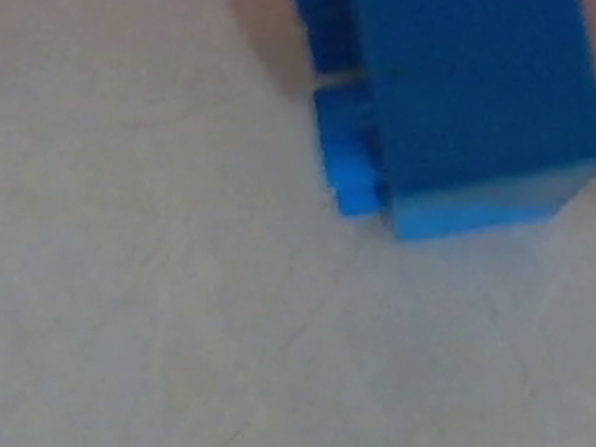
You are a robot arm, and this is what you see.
Operator: Is distance camera to pixel column 328, row 195 smaller than 4.5 centimetres? Format: JSON
Robot: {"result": false}
Operator: Is distance camera to pixel column 585, row 84 smaller than 6 centimetres? Format: JSON
Robot: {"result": false}
Operator: Is distance camera to pixel column 527, row 163 smaller than 10 centimetres? Format: JSON
Robot: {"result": true}
Operator: Is distance camera to the blue lego at column 455, row 22 smaller than 20 centimetres? Format: JSON
Robot: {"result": true}
Operator: Is distance camera to pixel column 156, row 1 smaller than 20 centimetres? Format: JSON
Robot: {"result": true}
